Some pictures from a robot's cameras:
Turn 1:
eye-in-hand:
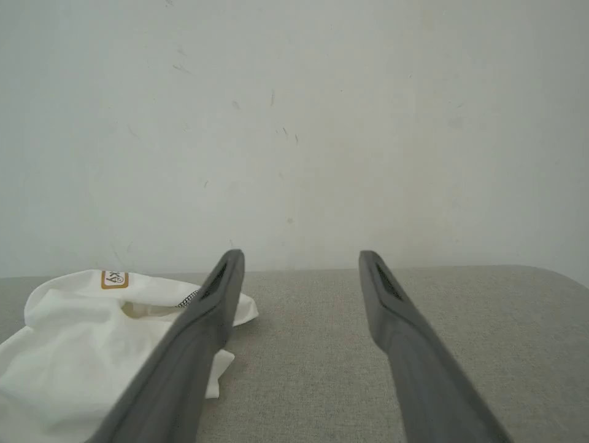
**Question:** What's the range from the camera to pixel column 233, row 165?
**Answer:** 55.6 cm.

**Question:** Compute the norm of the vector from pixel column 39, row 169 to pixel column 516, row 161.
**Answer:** 89.7 cm.

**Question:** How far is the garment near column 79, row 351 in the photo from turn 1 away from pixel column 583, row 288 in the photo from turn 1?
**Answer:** 59.5 cm.

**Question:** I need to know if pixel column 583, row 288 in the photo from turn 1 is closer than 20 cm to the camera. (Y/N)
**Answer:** N.

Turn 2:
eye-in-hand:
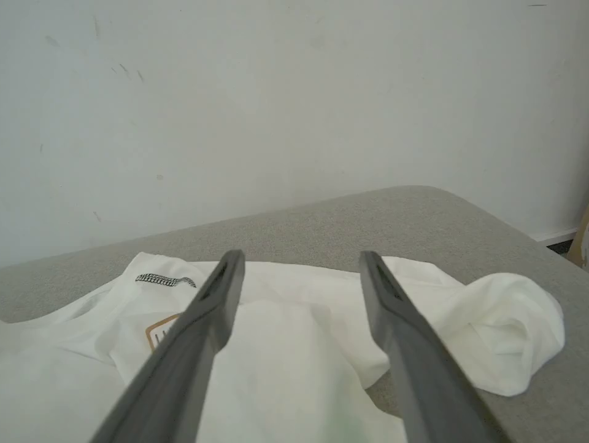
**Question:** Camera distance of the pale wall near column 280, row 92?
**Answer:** 47.6 cm.

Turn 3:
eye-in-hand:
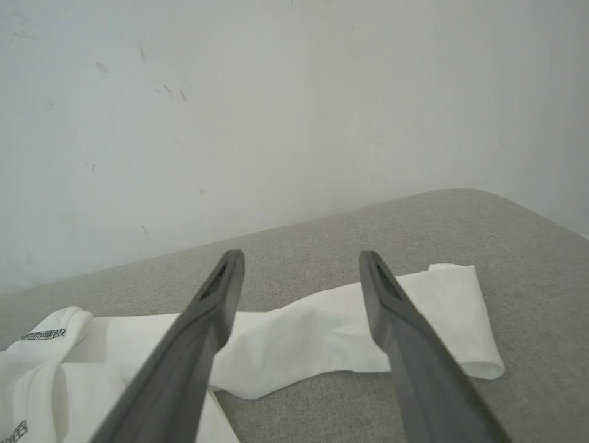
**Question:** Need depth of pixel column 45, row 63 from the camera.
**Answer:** 42.0 cm.

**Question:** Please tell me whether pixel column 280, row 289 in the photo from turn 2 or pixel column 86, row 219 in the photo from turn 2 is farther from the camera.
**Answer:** Pixel column 86, row 219 in the photo from turn 2.

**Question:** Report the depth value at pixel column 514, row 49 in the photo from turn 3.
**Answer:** 46.4 cm.

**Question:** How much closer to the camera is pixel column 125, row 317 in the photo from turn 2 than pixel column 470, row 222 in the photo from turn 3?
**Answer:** 12.1 cm.

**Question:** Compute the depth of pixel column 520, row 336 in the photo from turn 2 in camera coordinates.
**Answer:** 19.9 cm.

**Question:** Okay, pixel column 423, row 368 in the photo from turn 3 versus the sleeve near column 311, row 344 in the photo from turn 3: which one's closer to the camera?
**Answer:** Pixel column 423, row 368 in the photo from turn 3.

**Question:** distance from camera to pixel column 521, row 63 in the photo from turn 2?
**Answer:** 50.9 cm.

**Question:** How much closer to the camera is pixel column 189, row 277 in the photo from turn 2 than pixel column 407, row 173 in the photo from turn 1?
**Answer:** 25.4 cm.

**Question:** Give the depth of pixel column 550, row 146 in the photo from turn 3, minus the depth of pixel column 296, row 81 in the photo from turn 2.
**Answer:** 7.9 cm.

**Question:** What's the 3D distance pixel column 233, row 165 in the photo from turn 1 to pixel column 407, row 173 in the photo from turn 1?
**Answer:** 31.1 cm.

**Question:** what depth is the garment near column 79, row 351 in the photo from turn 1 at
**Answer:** 21.5 cm.

